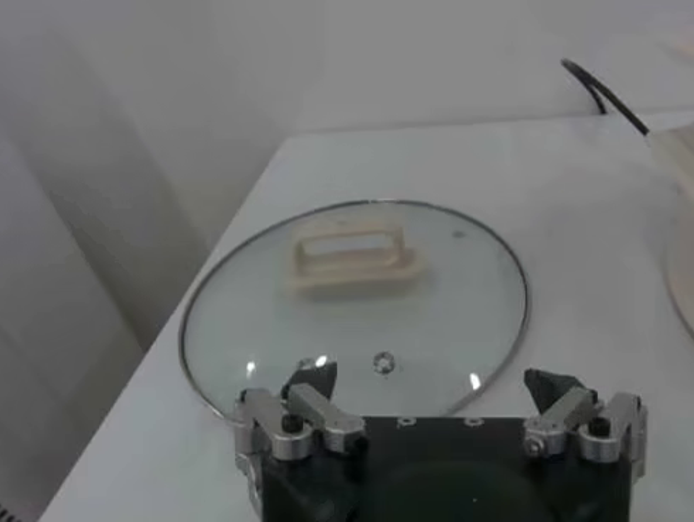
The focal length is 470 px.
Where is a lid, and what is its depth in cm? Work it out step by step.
Position in the image: (378, 287)
Edge pixels: (185, 311), (526, 306)
Apparent size = sqrt((526 - 185)**2 + (311 - 306)**2) = 341 px
True size ~ 27.5 cm
Distance = focal length * true size / apparent size = 470 * 27.5 / 341 = 37.9 cm
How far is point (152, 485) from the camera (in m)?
0.27
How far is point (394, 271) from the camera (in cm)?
35.8
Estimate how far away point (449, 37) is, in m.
0.59
